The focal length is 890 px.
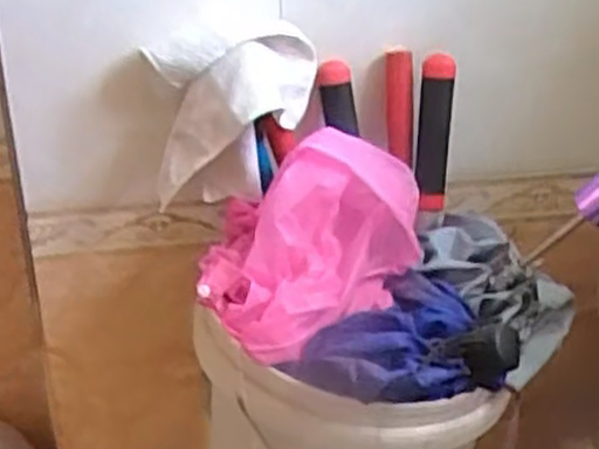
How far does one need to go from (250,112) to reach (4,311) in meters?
0.538

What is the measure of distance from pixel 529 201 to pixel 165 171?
406mm

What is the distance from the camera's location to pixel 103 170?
871 mm

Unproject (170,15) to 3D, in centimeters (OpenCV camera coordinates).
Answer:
(-11.3, -18.3, 79.0)

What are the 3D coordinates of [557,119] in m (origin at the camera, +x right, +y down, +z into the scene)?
(0.356, -0.144, 1.230)

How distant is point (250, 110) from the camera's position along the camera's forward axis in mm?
773

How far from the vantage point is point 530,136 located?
1.229 metres

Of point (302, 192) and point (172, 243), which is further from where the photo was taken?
point (172, 243)

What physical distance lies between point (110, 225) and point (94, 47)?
18.1 centimetres

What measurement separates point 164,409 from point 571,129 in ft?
2.267

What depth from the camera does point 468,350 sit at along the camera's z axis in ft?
2.230

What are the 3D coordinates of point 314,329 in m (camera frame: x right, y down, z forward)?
(0.012, 0.084, 0.713)

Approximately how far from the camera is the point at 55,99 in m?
0.854

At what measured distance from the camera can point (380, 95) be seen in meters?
0.911

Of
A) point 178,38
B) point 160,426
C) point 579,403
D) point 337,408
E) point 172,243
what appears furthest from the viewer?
point 579,403

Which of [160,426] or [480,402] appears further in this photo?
[160,426]

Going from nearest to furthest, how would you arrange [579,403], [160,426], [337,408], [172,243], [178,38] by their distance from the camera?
[337,408], [178,38], [172,243], [160,426], [579,403]

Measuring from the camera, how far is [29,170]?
0.883 metres

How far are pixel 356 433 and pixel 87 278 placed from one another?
0.371m

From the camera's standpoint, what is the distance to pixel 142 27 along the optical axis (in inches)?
31.23

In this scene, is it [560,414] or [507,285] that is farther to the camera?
[560,414]

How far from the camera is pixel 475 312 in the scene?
734 mm

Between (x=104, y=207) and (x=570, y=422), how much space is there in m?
0.718
